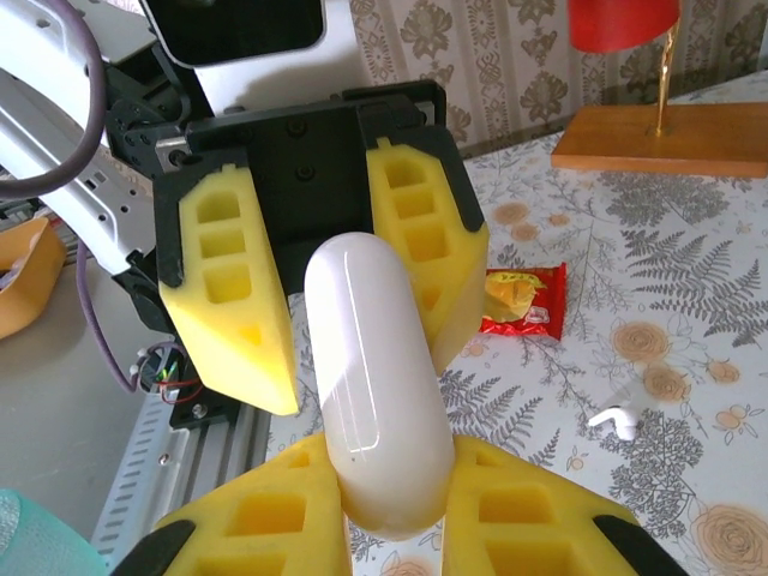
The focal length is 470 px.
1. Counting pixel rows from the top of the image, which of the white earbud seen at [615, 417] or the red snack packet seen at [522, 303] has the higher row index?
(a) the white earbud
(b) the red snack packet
(a) the white earbud
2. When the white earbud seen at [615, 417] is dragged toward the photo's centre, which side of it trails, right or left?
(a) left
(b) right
(b) right
